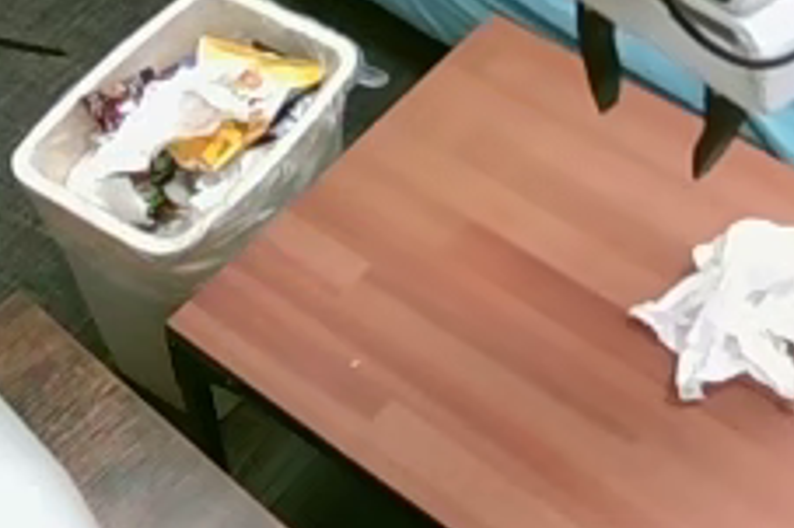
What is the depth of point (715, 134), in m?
0.846
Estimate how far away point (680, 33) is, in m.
0.812
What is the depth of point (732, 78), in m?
0.792
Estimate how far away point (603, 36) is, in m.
0.894
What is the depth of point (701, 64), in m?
0.810
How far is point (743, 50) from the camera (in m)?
0.772
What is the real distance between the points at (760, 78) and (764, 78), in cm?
0.3
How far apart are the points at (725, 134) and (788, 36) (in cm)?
11.9
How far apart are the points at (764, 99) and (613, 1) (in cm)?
12.1
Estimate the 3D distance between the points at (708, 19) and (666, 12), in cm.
3.2
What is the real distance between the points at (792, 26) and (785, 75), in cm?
3.0
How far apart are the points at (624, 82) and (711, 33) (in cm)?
14.9
